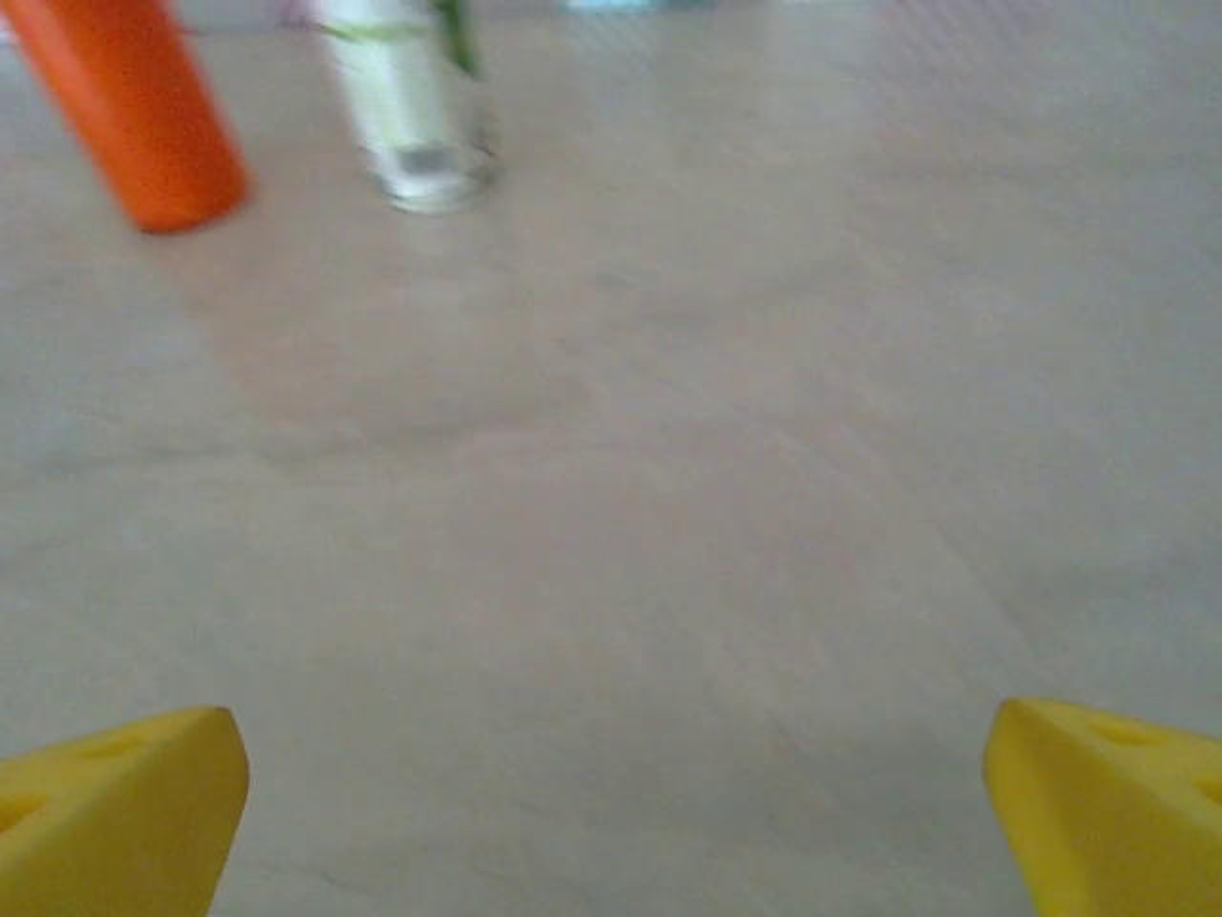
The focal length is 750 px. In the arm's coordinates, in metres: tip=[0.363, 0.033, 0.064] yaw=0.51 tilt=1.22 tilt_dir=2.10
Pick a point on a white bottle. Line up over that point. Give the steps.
White bottle: at (409, 96)
Spot straight below the gripper: (635, 867)
Error right in the picture ~ -0.067 m
Error up in the picture ~ 0.227 m
Picture right, in the arm's axes = (cos(yaw), sin(yaw)) = (cos(0.51), sin(0.51)) = (0.873, 0.488)
Picture up, in the arm's axes = (-sin(yaw), cos(yaw)) = (-0.488, 0.873)
Move = error right * picture right + error up * picture up = -0.067 * (0.873, 0.488) + 0.227 * (-0.488, 0.873) = (-0.169, 0.165) m
Goal = tip + move = (0.363, 0.033) + (-0.169, 0.165) = (0.194, 0.198) m
Distance to move = sqrt((-0.169)**2 + 0.165**2) = 0.236 m
Lined up to begin with (within 0.02 m)? 0.236 >= 0.02, so no
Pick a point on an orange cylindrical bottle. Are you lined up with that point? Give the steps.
Orange cylindrical bottle: at (117, 65)
Spot straight below the gripper: (635, 867)
Error right in the picture ~ -0.164 m
Error up in the picture ~ 0.233 m
Picture right, in the arm's axes = (cos(yaw), sin(yaw)) = (cos(0.51), sin(0.51)) = (0.873, 0.488)
Picture up, in the arm's axes = (-sin(yaw), cos(yaw)) = (-0.488, 0.873)
Move = error right * picture right + error up * picture up = -0.164 * (0.873, 0.488) + 0.233 * (-0.488, 0.873) = (-0.257, 0.123) m
Goal = tip + move = (0.363, 0.033) + (-0.257, 0.123) = (0.106, 0.156) m
Distance to move = sqrt((-0.257)**2 + 0.123**2) = 0.285 m
Lined up (within 0.02 m)? 0.285 >= 0.02, so no
